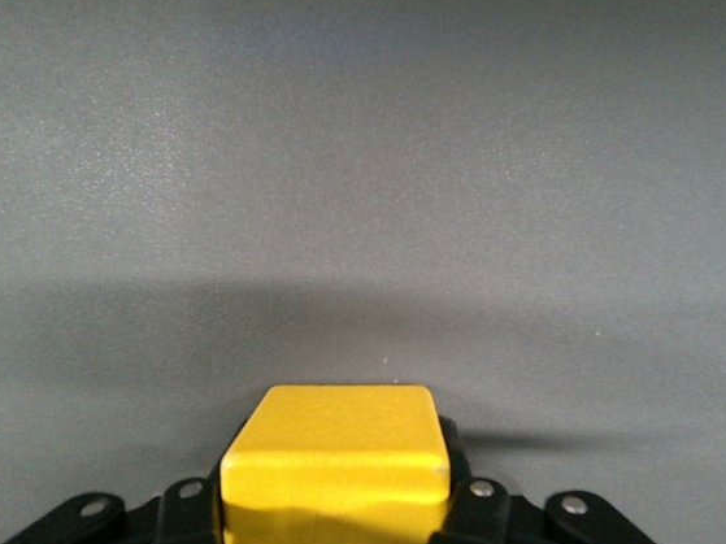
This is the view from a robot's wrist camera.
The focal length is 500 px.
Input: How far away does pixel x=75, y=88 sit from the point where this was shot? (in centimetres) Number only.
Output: 15.1
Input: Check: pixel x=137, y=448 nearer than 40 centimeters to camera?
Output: Yes
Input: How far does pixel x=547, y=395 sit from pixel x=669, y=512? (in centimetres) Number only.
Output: 5.5
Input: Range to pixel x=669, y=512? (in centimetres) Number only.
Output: 15.6
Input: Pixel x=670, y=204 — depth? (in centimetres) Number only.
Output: 15.0
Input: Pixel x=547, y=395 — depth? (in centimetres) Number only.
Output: 15.4
